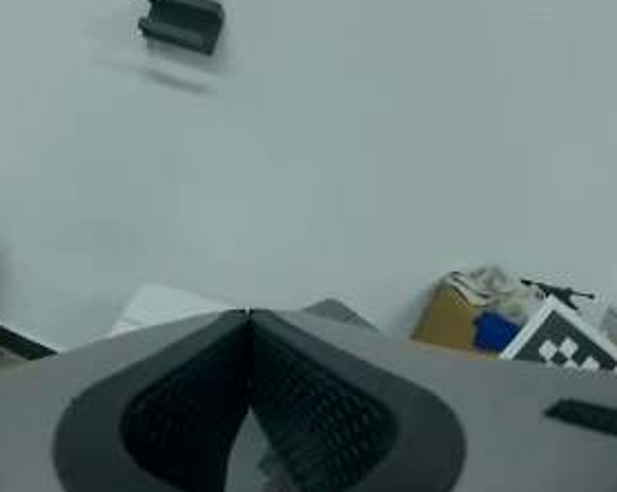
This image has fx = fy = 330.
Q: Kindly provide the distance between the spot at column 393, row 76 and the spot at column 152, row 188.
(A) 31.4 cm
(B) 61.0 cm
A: B
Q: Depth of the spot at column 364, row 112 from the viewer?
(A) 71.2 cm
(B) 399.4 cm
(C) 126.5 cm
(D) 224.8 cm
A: A
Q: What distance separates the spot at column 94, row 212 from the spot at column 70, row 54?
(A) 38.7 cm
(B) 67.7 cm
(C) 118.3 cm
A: A
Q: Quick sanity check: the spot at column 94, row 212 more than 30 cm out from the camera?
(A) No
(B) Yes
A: B
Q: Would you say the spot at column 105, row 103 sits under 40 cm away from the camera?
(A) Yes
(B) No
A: B
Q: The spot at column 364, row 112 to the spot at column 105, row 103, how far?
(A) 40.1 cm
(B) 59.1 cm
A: B
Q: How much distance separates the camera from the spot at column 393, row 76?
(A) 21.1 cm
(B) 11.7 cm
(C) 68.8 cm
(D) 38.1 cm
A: C
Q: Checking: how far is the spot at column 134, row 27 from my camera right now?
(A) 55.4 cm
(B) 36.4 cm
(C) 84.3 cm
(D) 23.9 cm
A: A
